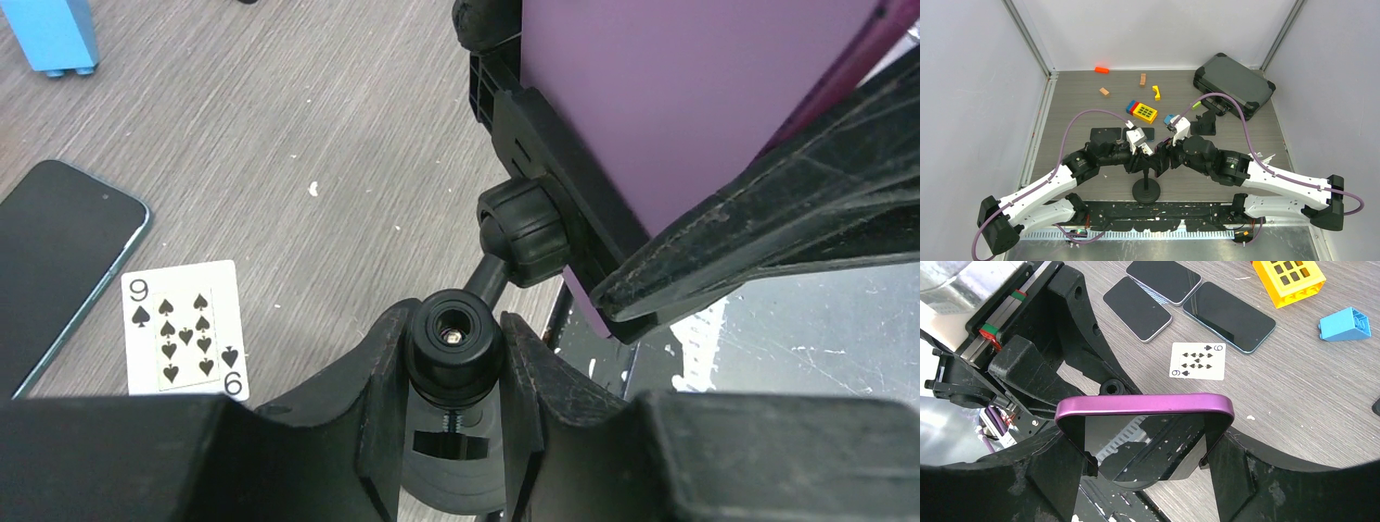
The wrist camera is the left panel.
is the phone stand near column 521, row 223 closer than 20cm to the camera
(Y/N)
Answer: Y
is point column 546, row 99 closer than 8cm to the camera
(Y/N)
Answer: N
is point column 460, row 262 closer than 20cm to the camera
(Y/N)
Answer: N
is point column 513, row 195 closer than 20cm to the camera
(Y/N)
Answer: Y
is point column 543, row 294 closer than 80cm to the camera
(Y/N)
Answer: Y
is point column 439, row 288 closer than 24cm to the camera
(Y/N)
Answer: N
